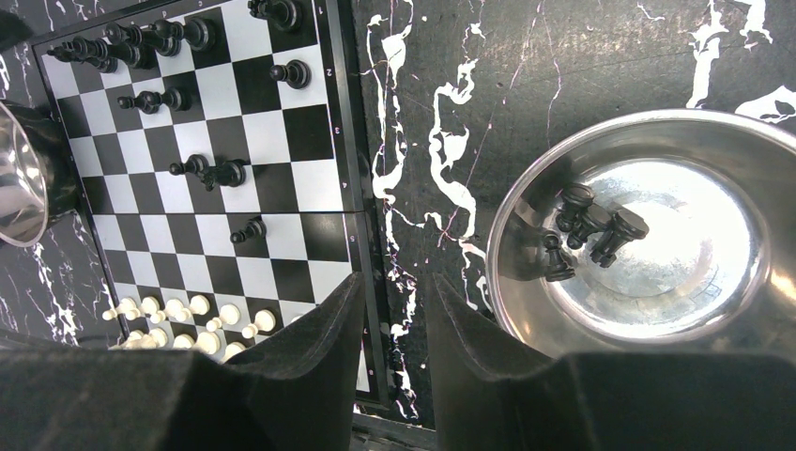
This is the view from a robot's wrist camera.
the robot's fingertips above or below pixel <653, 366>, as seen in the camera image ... above
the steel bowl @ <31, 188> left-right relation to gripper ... left
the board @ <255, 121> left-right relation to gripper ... left
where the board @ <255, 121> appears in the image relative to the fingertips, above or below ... above
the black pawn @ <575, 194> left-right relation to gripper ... right
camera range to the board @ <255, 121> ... 253 mm
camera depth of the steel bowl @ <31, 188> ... 392 mm
